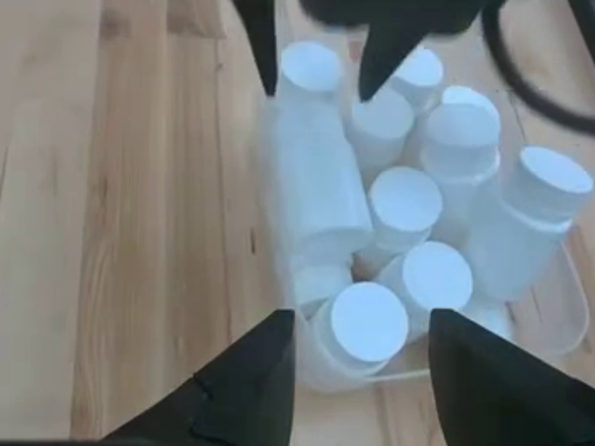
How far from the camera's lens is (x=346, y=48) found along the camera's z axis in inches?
16.15

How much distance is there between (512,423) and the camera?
69mm

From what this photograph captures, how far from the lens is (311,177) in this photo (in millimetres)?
260

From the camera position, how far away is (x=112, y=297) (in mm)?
292

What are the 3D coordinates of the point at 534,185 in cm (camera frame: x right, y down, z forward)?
(10.8, -1.7, 24.9)

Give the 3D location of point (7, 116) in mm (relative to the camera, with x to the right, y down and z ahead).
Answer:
(-169, -62, 325)

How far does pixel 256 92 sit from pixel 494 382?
0.324m

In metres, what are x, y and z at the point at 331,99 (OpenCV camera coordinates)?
(0.018, -0.065, 0.292)

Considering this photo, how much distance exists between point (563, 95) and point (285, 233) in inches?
12.04

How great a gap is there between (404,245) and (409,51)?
0.091 m

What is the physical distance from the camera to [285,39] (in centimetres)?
40.2

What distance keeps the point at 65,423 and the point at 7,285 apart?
0.077m

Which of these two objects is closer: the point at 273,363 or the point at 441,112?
the point at 273,363

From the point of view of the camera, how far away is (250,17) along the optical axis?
0.206 metres

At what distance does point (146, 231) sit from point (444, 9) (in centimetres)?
22.2

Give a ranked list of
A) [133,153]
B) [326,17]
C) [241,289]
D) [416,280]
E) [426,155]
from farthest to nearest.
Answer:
[133,153] → [241,289] → [426,155] → [416,280] → [326,17]

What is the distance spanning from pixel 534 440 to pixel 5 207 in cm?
30.3

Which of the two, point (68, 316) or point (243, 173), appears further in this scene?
point (243, 173)

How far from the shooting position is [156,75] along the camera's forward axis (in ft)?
1.189

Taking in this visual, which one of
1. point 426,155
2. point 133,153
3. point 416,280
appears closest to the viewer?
point 416,280

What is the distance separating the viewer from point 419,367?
0.310 meters

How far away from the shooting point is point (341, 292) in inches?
9.34

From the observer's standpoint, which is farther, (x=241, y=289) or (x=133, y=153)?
(x=133, y=153)
